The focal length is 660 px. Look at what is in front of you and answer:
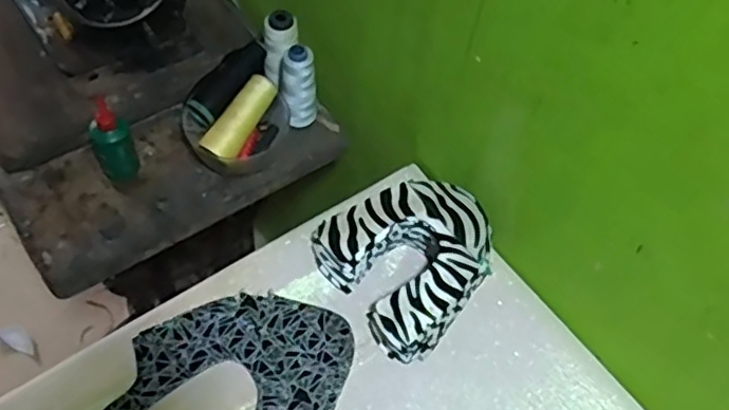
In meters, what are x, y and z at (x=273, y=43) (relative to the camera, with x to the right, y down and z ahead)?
(-0.111, -0.195, 0.805)

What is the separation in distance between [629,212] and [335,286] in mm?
310

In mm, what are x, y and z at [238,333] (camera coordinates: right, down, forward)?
(-126, 128, 663)

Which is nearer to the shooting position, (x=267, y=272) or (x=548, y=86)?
(x=548, y=86)

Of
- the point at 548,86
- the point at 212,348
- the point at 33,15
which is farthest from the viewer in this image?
the point at 33,15

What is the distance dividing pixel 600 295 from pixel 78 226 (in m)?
0.559

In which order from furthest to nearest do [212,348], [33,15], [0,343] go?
[0,343] → [33,15] → [212,348]

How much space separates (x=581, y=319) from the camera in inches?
26.44

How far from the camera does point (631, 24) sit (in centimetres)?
47.5

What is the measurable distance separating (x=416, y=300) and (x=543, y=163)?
0.598 ft

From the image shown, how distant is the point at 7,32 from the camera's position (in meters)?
0.868

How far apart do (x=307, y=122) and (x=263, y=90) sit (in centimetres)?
8.1

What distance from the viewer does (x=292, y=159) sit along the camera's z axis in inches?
32.35

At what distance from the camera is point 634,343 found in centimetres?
63.3

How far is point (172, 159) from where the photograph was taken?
2.655ft

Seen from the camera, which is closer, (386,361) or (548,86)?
(548,86)

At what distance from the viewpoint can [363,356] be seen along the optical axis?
2.253ft

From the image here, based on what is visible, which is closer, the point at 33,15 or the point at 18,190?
the point at 18,190

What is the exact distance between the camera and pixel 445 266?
0.680 metres

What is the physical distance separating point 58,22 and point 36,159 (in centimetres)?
21.8

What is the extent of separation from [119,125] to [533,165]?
439mm

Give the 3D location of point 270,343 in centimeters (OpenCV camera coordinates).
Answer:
(-9.3, 13.8, 66.2)

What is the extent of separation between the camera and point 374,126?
0.887 meters
